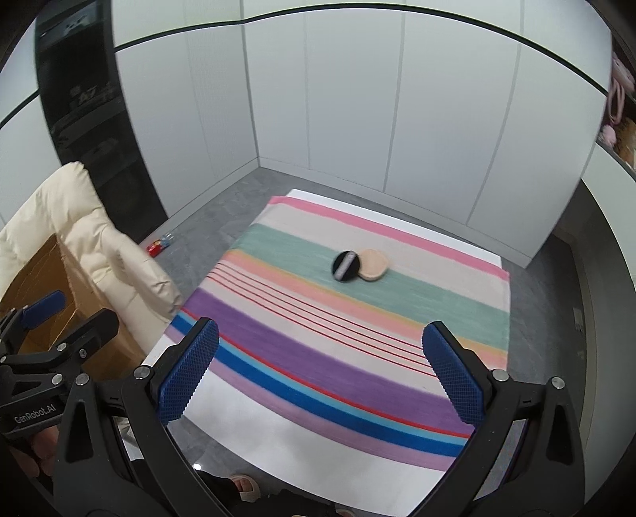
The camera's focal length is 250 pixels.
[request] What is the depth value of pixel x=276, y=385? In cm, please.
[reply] 30.2 centimeters
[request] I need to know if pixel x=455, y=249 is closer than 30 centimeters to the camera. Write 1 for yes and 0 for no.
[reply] 0
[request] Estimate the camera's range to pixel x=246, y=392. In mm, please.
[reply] 293 millimeters
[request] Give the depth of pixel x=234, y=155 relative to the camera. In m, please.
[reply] 1.386 meters
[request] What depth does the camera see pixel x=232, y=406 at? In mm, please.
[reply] 277 millimeters
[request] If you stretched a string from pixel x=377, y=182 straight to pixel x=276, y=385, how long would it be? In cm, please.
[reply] 113.1 centimeters
